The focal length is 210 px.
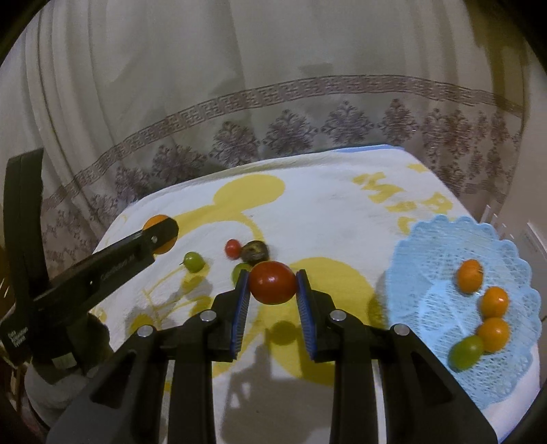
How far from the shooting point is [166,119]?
0.430 metres

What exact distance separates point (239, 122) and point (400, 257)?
1.563 feet

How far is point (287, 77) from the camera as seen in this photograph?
40.4cm

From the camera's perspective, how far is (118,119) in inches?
16.43

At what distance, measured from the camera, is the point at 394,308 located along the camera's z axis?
0.139 metres

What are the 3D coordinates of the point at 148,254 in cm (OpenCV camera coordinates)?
(-7.6, 1.9, 11.3)

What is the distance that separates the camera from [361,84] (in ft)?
1.308

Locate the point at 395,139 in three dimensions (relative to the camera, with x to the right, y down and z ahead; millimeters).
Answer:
(360, -245, 494)

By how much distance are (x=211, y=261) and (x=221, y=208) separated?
4.87 inches

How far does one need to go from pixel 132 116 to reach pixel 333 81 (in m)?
0.536

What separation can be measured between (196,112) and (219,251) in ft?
1.181

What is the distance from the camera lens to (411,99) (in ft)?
1.308

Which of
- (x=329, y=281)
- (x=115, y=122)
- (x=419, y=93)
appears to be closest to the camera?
(x=329, y=281)

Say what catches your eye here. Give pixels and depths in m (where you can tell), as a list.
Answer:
- patterned curtain (274, 102): 0.442 m
- small red tomato (233, 248): 0.292 m
- green fruit (466, 352)
- brown fruit (255, 253): 0.272 m
- light blue lace basket (441, 273)

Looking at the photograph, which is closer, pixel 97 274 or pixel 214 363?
pixel 97 274

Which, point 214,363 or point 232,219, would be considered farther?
point 232,219

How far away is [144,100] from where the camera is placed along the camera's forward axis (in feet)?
1.331

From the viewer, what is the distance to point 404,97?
0.406 m
